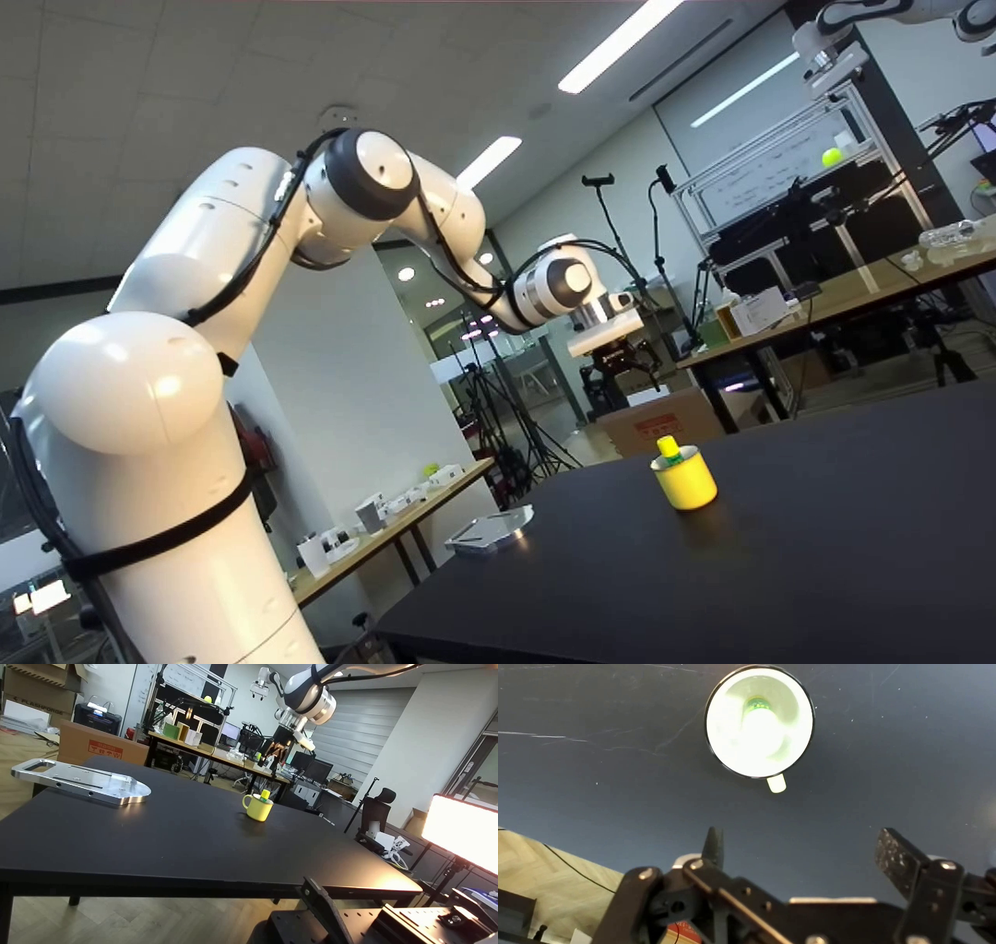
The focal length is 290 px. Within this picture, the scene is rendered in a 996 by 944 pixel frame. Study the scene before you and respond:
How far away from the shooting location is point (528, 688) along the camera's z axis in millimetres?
307

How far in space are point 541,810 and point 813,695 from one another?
0.37 m

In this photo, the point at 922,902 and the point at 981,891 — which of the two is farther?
the point at 981,891

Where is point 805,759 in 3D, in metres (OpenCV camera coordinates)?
(0.070, -0.056, 0.350)

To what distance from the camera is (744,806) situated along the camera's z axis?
14.95 inches

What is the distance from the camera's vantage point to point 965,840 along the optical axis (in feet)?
1.35

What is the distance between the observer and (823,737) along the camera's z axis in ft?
1.11

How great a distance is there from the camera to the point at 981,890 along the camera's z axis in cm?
11.0

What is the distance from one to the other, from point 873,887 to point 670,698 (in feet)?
1.32

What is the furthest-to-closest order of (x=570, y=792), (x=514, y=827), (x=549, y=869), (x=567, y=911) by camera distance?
(x=567, y=911) → (x=549, y=869) → (x=514, y=827) → (x=570, y=792)

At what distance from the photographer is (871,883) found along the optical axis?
0.45 metres

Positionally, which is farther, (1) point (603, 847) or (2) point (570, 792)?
(1) point (603, 847)

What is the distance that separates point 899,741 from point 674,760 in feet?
0.89

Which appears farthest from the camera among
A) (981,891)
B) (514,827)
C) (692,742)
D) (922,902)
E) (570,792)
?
(514,827)

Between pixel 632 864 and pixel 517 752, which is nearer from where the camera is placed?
pixel 517 752

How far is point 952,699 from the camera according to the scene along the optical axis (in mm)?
321

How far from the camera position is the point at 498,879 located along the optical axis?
143.4 cm

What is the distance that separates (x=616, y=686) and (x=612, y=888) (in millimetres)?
1401

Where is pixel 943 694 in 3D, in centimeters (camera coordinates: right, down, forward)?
(21.6, -12.4, 31.8)

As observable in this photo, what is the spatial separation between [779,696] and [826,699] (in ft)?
0.28

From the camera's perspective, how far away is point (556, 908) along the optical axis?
1536 mm

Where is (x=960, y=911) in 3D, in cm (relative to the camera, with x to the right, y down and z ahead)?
(8.0, 4.0, 10.8)

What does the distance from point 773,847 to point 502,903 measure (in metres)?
1.67
